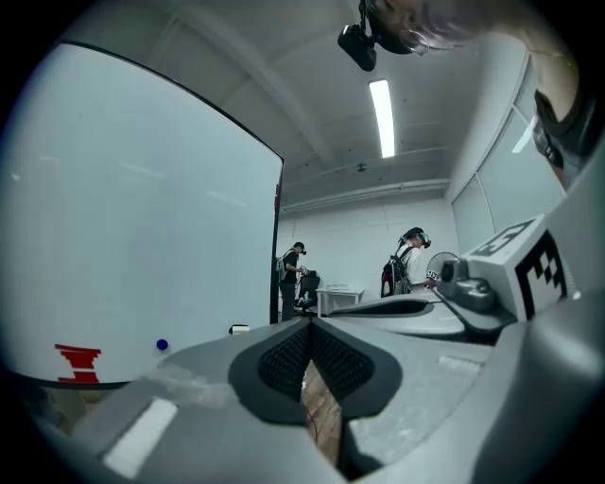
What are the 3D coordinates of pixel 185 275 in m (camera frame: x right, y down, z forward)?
(-0.341, 0.095, 0.338)

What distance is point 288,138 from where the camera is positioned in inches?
92.34

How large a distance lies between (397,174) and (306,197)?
2.213 m

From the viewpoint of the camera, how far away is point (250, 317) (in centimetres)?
51.0

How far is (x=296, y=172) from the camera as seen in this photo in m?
3.163

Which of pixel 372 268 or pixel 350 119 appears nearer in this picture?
pixel 350 119

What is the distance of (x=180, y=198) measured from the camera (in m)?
0.325

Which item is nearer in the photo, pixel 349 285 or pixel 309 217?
pixel 349 285

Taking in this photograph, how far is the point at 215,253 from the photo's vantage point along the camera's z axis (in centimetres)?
41.6

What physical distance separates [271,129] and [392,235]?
3093mm

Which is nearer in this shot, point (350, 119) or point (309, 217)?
point (350, 119)

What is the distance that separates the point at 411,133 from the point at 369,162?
0.996 meters

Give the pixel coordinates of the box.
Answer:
(240, 329)

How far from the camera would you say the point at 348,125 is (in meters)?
1.960

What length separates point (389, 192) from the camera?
2650 mm

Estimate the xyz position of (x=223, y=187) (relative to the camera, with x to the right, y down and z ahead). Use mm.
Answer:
(-277, -191, 436)

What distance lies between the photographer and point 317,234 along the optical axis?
335.6 cm

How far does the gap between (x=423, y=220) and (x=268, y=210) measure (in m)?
3.184
